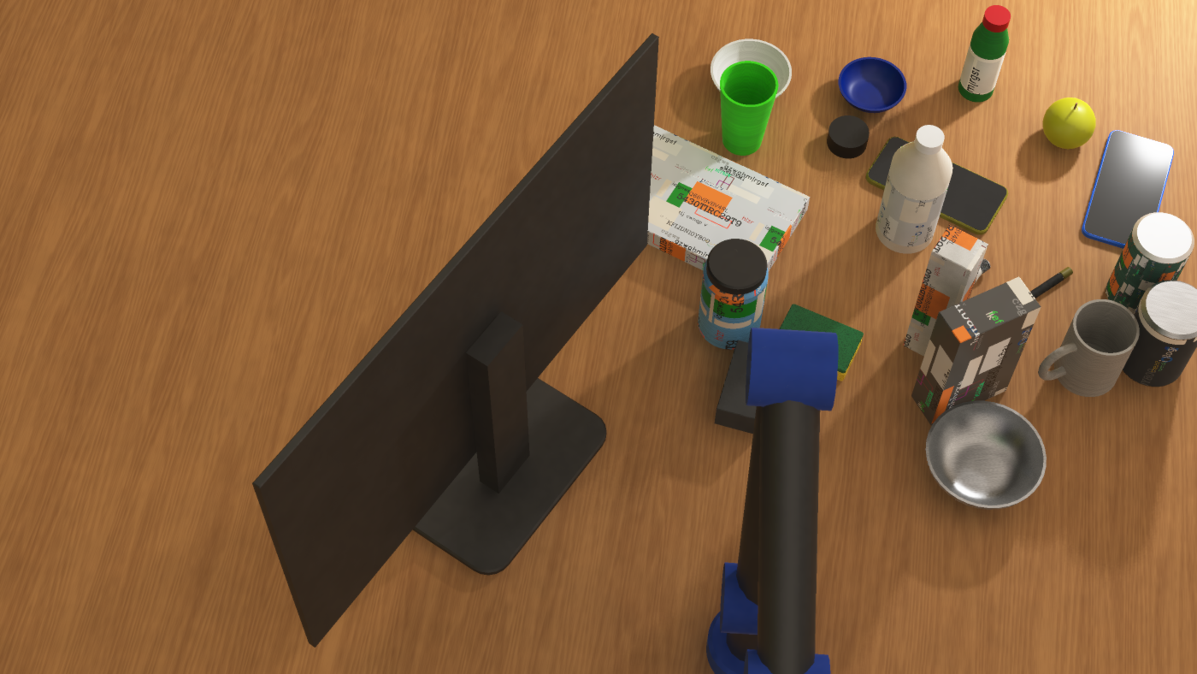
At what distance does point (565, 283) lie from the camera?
5.972 feet

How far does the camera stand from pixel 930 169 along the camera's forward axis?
1953 mm

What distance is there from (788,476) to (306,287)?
29.15 inches

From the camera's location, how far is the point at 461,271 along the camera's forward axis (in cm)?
156.9

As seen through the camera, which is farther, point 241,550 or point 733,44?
point 733,44

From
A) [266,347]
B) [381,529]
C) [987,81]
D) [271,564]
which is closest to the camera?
[381,529]

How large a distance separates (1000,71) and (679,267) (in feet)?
1.611

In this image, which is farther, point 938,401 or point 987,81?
point 987,81

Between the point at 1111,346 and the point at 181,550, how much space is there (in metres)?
1.024

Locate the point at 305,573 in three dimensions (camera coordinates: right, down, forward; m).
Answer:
(-0.263, 0.212, 1.624)

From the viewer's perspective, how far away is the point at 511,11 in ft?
7.383

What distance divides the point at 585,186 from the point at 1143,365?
0.667m

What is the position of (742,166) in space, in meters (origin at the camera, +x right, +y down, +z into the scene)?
(0.167, -0.198, 2.100)

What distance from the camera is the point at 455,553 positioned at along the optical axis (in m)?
1.867

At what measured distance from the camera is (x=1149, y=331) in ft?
6.260

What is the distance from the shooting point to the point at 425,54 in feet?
7.265

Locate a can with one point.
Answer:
(1150, 257)

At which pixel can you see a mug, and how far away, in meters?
(1088, 363), 1.925 meters

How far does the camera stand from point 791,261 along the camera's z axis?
206.5 centimetres
